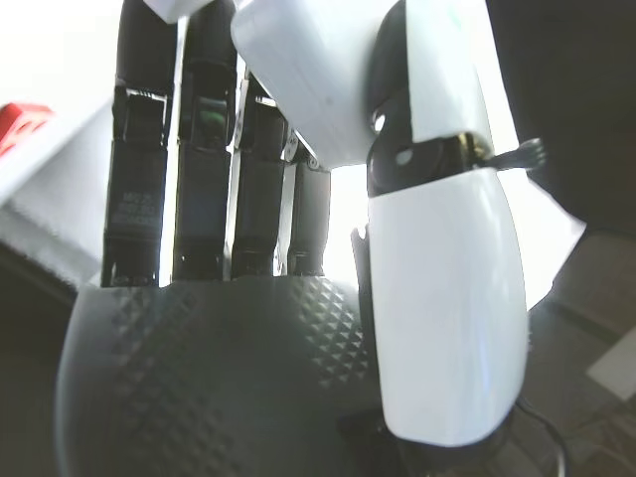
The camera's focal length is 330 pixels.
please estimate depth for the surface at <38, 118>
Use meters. approx. 0.190 m
